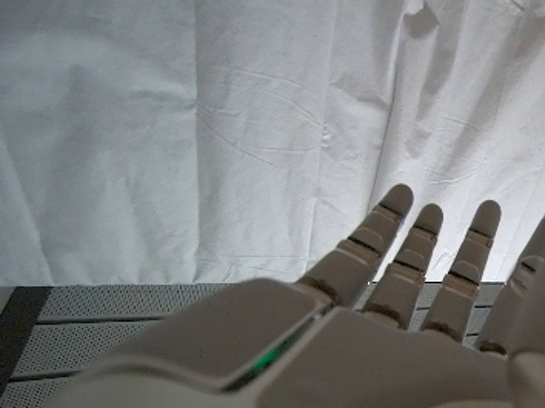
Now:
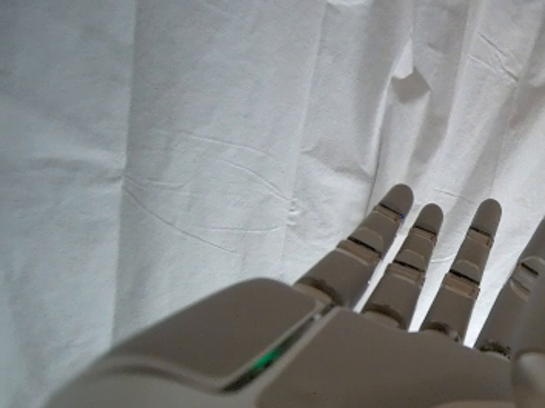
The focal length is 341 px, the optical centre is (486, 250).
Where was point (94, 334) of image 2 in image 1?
[187, 228]
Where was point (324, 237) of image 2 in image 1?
[350, 158]
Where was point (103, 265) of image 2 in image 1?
[188, 175]
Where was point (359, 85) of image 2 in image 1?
[375, 21]
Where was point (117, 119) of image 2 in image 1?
[188, 58]
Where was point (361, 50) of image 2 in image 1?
out of view
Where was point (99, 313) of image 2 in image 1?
[189, 212]
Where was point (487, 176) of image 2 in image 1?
[491, 106]
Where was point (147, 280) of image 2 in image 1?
[219, 189]
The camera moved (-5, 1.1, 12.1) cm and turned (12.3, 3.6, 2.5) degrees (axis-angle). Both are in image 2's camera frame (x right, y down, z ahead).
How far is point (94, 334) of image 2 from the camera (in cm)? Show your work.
In image 1: (187, 228)
Lens distortion: small, but non-square pixels can throw off triangulation
Depth ≈ 50.6 cm
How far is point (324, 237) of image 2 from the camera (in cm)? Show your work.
In image 1: (350, 158)
Lens distortion: small, but non-square pixels can throw off triangulation
Depth ≈ 62.3 cm
